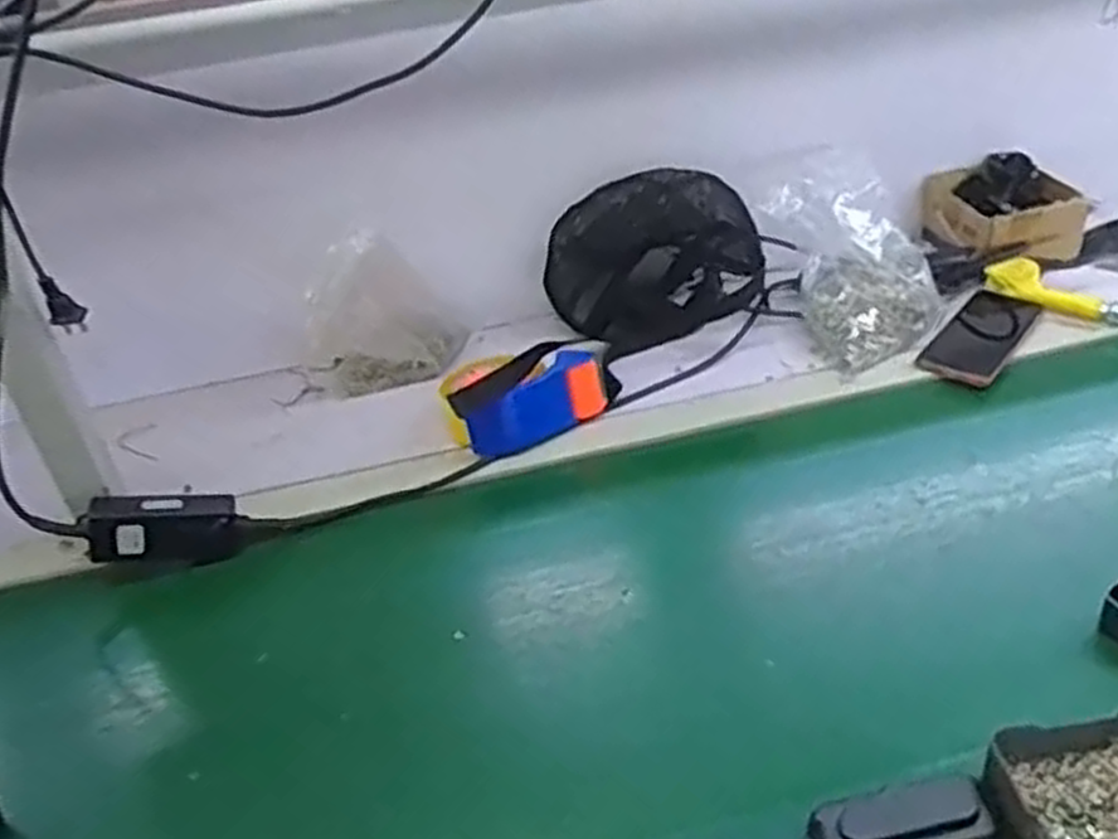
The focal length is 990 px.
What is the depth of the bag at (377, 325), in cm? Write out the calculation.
Endpoints: (372, 232), (372, 394)
True size ≈ 17.1 cm
Size in pixels = 394 − 232 = 162 px
Distance from the camera = focal length × true size / size in pixels = 990 × 17.1 / 162 = 104.5 cm
